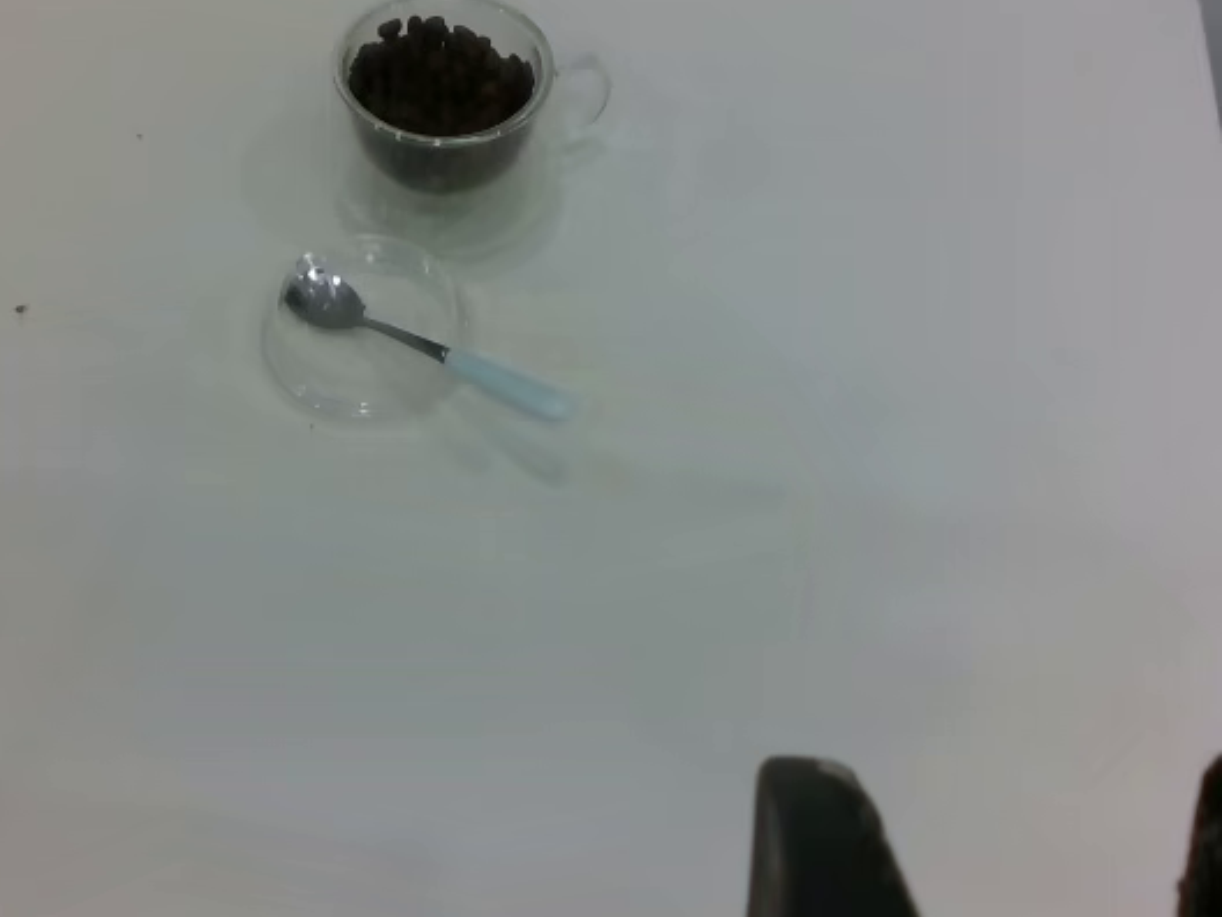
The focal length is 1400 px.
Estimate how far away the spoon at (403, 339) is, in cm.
59.0
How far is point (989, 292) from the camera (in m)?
0.60
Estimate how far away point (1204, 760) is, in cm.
49.2
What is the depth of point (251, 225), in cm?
60.9
